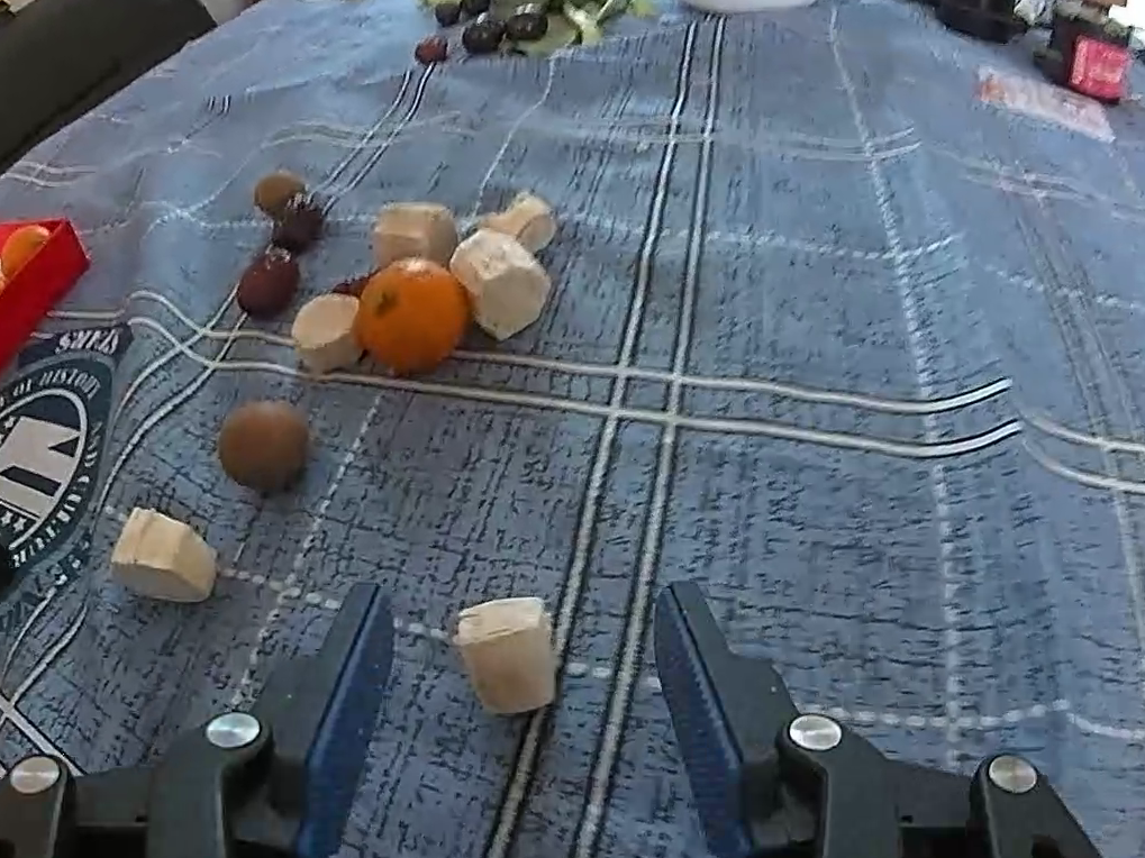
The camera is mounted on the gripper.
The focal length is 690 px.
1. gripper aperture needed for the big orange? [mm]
33 millimeters
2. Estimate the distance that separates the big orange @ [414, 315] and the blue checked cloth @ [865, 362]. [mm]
129 millimeters
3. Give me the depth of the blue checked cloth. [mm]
180 millimeters
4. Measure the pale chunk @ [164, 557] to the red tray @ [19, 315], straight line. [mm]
204 millimeters
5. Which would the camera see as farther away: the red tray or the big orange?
the red tray
